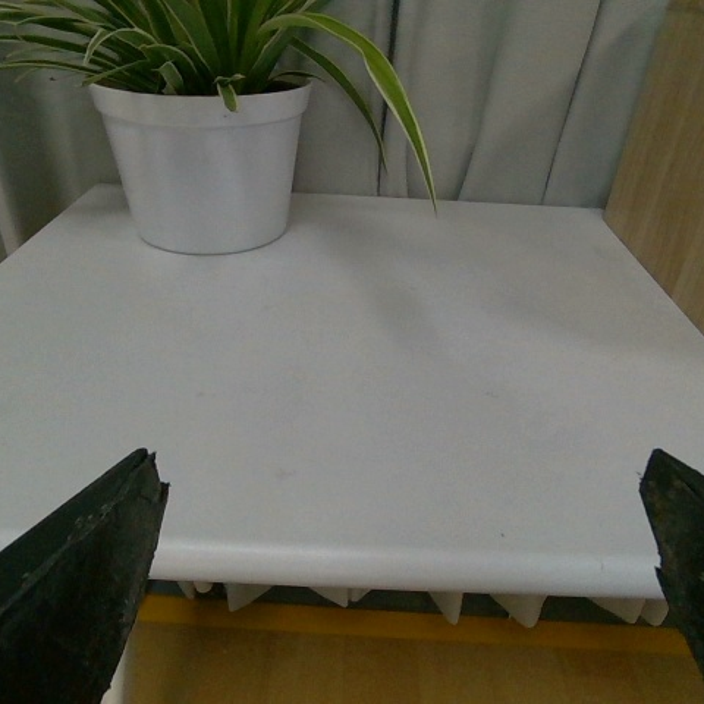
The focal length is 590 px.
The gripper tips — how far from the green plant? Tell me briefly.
Close to 40.6 cm.
